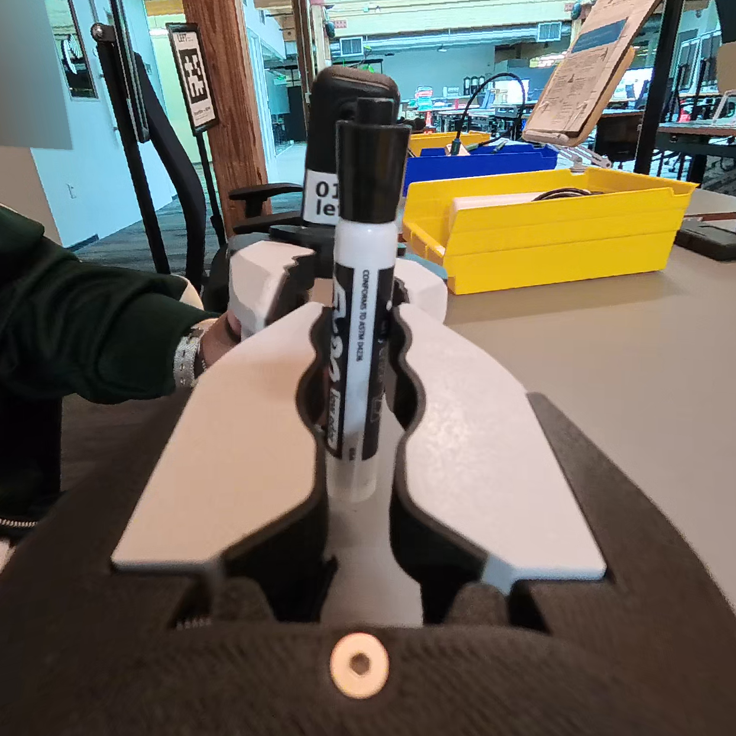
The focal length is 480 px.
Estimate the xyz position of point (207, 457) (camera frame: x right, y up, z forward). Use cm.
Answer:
(-2.7, -1.5, 8.1)

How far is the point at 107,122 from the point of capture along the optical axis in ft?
14.409

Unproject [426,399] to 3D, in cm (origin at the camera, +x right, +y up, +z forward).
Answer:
(1.1, -0.6, 9.4)

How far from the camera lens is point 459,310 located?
516 mm

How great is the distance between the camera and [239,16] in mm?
1603

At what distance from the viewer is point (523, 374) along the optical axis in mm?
393

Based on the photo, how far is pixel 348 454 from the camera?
0.155 meters

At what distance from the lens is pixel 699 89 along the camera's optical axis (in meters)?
3.151

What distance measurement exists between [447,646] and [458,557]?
1.6 centimetres

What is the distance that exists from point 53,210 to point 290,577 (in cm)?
454.4

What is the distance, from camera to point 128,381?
337 millimetres

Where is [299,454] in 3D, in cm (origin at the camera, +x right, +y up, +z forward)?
(-1.2, -1.4, 8.2)

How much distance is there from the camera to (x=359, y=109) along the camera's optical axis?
0.108 m

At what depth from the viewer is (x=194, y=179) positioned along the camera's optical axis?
1227 mm

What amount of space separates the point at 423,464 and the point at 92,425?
184.4 cm

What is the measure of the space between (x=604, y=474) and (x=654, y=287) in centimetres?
55.7

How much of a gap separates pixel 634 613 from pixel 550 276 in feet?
1.786
